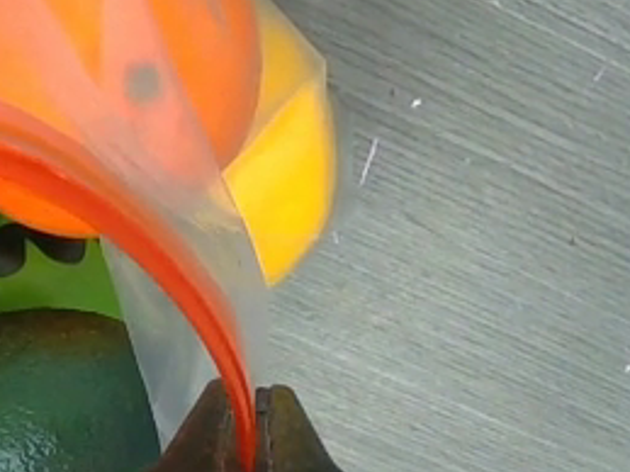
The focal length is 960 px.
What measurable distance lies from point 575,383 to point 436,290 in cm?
6.3

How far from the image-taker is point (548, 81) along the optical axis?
1.080 ft

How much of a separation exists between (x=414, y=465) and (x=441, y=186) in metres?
0.103

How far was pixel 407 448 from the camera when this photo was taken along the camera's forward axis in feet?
1.142

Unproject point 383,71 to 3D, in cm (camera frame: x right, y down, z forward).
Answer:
(2.2, -5.4, 32.3)

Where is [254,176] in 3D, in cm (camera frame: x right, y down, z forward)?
(-1.5, -1.4, 23.4)

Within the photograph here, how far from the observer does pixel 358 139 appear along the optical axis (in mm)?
326

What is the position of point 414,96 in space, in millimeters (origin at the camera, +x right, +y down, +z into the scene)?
(33, -46, 325)

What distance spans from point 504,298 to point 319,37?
111mm

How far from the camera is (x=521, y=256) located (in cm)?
34.0

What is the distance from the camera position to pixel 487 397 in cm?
34.8

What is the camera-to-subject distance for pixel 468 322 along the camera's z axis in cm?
34.2

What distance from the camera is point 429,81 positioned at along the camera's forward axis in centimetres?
32.5

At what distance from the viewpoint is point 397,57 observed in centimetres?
32.2

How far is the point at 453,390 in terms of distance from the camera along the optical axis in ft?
1.135
